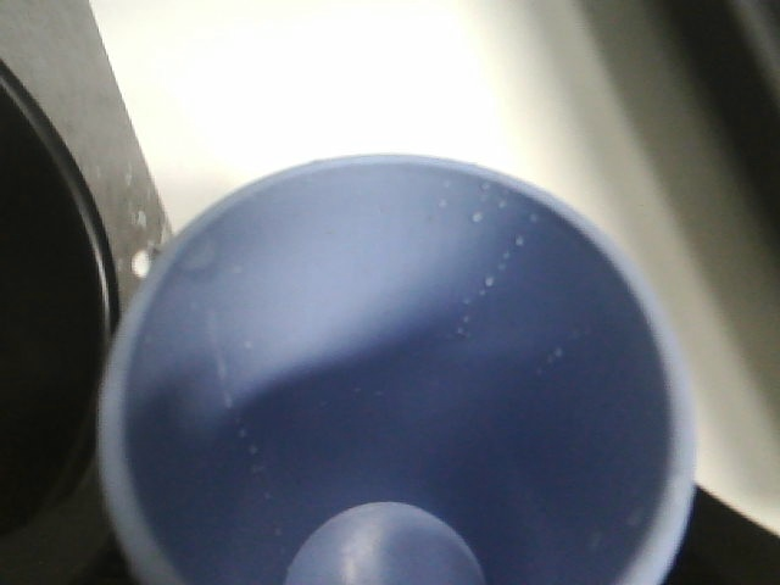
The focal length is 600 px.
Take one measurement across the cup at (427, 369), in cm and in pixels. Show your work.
Physical size ≈ 9.1 cm
Endpoints: (106, 369), (683, 369)
Size in pixels = 683 − 106 = 577 px
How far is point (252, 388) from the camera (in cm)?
12.7
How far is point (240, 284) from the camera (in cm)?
11.9
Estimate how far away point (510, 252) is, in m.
0.126
